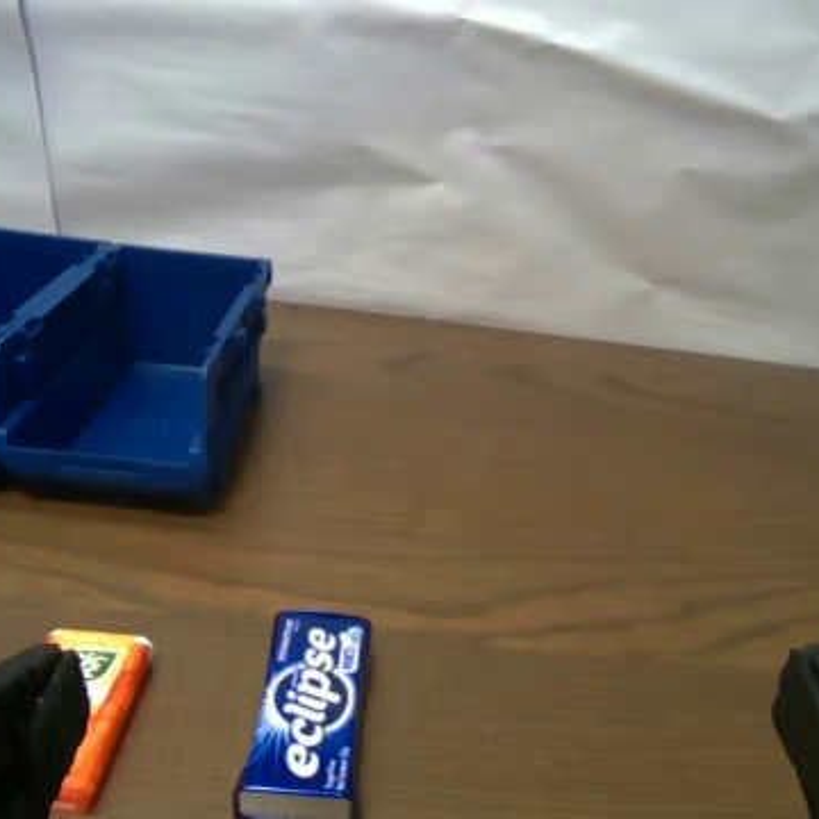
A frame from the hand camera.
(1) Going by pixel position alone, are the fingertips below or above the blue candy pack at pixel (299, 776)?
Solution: Above.
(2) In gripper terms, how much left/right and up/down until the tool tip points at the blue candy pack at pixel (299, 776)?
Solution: Left 4.6 cm; down 13.6 cm.
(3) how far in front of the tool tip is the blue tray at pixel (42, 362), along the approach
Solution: 25.6 cm.
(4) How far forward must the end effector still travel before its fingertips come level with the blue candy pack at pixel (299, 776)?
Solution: 7.7 cm.
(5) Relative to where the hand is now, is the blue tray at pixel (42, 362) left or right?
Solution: Left.
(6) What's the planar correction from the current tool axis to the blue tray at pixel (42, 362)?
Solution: Left 20.0 cm; down 7.5 cm.
